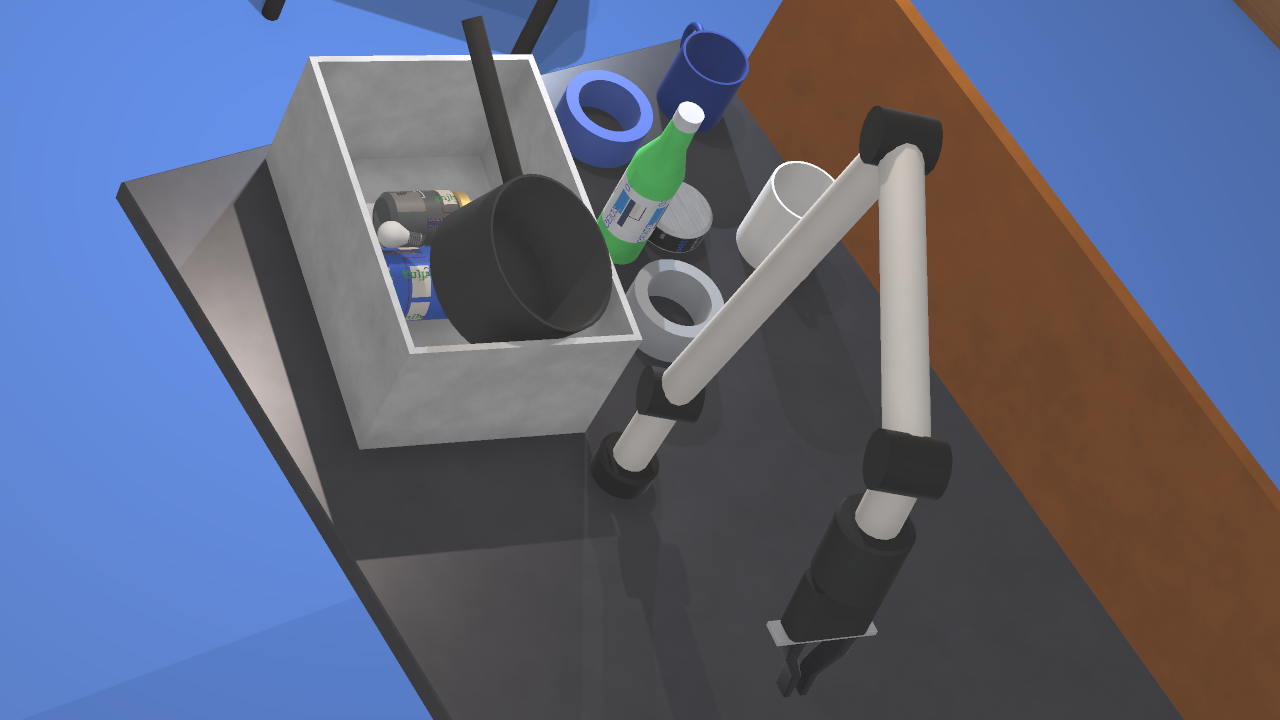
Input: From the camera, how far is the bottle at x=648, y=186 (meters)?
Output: 3.25
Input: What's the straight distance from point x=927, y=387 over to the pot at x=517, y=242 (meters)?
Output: 0.78
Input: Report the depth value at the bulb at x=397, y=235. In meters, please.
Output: 3.15
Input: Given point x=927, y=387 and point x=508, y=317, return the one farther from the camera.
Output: point x=508, y=317
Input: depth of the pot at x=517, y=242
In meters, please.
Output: 3.15
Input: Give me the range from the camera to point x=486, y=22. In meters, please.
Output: 4.76
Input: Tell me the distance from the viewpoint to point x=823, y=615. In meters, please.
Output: 2.54
